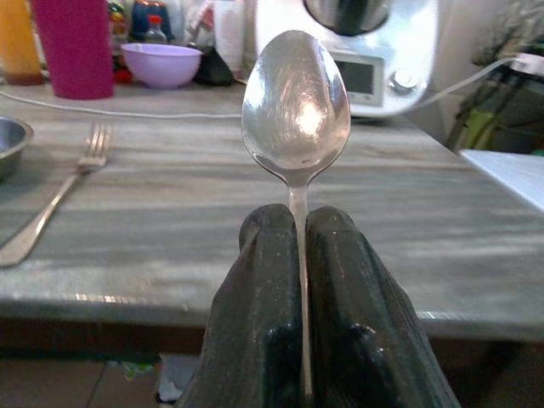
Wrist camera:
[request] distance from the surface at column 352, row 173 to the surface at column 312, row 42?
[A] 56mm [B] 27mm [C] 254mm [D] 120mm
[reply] [C]
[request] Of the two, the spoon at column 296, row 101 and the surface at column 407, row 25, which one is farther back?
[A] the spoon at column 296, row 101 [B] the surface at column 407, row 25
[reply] [B]
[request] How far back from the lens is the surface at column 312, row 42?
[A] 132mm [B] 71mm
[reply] [A]
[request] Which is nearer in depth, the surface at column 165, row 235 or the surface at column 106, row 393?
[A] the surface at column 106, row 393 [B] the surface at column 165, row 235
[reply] [B]
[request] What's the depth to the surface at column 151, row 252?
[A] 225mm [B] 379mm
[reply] [A]
